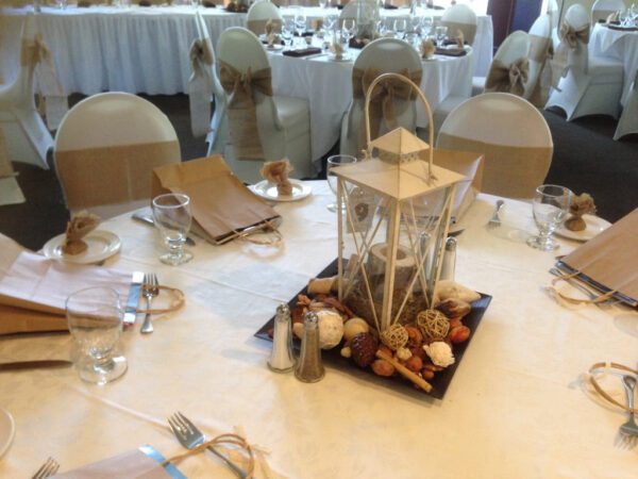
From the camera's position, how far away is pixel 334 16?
374 cm

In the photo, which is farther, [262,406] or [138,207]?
[138,207]

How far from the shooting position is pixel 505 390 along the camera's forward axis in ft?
2.49

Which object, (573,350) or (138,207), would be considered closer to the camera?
(573,350)

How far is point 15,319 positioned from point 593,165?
383 cm

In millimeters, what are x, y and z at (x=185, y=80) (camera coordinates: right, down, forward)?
(-1234, -1470, 5016)

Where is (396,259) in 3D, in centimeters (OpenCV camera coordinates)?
(11, 3, 77)

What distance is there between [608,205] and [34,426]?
3.23m

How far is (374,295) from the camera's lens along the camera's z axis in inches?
32.0

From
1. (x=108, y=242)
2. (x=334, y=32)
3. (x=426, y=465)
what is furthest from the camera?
(x=334, y=32)

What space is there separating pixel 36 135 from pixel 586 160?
12.2ft

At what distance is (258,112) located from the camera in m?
2.90

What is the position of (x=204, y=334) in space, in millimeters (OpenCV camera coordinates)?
(-181, 150, 857)

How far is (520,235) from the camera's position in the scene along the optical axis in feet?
3.98

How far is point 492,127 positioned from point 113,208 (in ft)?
3.82

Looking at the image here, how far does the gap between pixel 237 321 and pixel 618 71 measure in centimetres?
477

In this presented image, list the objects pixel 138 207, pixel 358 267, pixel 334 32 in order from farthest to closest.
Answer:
pixel 334 32 > pixel 138 207 > pixel 358 267

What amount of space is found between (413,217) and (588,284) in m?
0.46

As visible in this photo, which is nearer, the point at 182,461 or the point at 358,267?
the point at 182,461

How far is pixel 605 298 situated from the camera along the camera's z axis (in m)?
0.96

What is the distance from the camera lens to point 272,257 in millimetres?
1099

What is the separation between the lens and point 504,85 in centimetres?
325

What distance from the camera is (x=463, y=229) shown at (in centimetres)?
122
